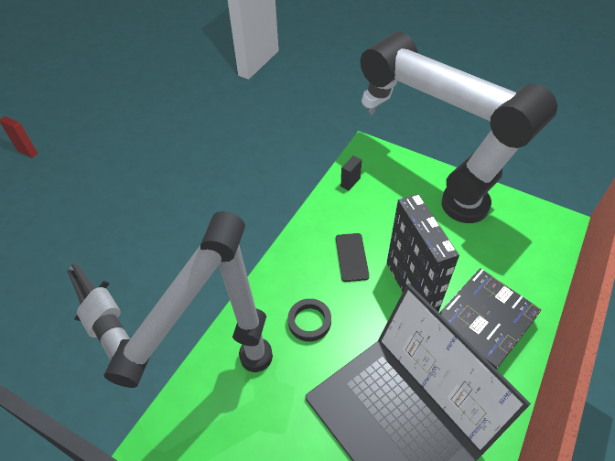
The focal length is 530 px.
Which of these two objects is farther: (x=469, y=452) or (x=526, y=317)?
(x=526, y=317)

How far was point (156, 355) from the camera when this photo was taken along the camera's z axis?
7.576 feet

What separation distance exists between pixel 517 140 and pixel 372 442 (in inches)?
29.96

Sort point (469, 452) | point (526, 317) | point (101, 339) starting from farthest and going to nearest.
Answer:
1. point (526, 317)
2. point (469, 452)
3. point (101, 339)

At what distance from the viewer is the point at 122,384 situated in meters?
0.937

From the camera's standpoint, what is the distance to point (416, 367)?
119.9 cm

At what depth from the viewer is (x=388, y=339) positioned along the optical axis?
1.252m

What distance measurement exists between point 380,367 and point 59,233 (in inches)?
81.63

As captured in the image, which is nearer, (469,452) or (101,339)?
(101,339)

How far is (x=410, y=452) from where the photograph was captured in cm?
112.3

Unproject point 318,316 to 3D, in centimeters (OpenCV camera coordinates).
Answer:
(3.0, 22.0, 134.3)

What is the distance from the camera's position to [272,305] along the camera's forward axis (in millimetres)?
1365

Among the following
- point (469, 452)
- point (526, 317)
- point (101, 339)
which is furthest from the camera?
point (526, 317)

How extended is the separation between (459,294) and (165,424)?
75.6 cm

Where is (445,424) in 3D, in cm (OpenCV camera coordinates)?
(30.6, 43.2, 115.7)

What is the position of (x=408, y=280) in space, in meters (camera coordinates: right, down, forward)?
(0.255, 0.125, 1.313)

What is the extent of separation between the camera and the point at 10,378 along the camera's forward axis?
226.2cm

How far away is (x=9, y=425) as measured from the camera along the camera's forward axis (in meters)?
2.141

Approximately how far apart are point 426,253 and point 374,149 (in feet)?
2.106

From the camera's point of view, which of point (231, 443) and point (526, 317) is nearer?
point (231, 443)

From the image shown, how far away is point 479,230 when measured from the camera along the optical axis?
1502mm

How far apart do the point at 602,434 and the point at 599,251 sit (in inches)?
49.40

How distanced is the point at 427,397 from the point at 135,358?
654mm
